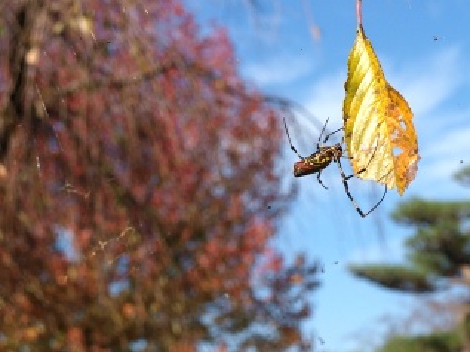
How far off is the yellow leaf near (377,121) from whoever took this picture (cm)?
approx. 51.8 centimeters
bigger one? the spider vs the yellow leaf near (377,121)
the yellow leaf
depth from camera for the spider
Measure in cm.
approx. 59.6 centimeters
